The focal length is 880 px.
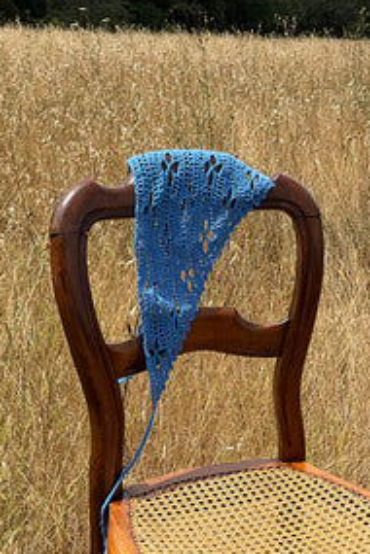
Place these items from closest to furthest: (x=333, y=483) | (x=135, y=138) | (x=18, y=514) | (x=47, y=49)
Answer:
(x=333, y=483) → (x=18, y=514) → (x=135, y=138) → (x=47, y=49)

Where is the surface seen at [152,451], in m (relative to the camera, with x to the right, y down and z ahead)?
(-0.08, 0.42, 2.16)

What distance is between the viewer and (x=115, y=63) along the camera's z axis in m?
6.03

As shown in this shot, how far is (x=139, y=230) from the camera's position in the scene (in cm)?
145

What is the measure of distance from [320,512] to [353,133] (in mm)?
3345

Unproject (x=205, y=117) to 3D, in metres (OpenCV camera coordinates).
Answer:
(0.10, -0.76, 4.10)

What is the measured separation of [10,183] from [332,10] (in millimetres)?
37006

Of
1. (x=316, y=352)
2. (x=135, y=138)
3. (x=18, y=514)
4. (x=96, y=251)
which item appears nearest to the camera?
(x=18, y=514)

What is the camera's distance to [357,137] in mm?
4252

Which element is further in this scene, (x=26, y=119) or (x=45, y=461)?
(x=26, y=119)

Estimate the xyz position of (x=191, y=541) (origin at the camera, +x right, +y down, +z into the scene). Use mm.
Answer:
(12, 403, 1364)

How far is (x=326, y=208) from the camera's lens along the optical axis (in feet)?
12.4

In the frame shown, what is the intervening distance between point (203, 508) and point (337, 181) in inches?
108

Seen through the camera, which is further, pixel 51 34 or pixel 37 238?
pixel 51 34

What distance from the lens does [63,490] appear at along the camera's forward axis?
1958mm

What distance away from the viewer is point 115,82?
515 centimetres

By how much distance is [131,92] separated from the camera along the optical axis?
4684 mm

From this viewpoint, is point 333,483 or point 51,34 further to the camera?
point 51,34

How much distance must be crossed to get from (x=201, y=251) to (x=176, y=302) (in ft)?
0.33

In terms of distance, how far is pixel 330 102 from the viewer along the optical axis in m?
5.16

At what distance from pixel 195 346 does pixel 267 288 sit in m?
1.53

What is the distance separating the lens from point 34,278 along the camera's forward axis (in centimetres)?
266

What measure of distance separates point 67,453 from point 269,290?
1251mm
